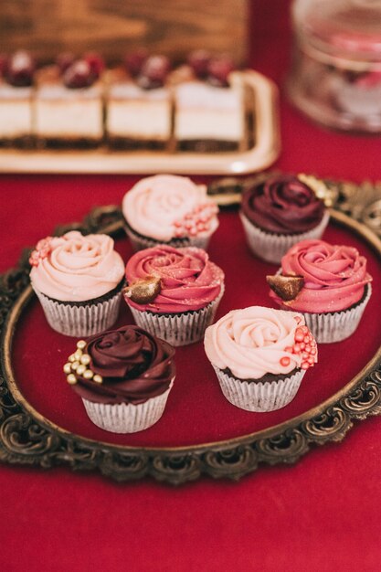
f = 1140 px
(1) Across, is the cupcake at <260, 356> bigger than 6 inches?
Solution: no
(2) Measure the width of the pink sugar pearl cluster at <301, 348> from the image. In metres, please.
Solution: approx. 0.02 metres
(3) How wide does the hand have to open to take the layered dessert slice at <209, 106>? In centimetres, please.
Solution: approx. 6 centimetres
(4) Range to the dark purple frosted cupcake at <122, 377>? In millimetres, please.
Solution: approx. 675 millimetres
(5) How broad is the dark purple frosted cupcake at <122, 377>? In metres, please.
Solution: approx. 0.07 metres
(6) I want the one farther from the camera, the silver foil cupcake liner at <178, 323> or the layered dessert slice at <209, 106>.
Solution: the layered dessert slice
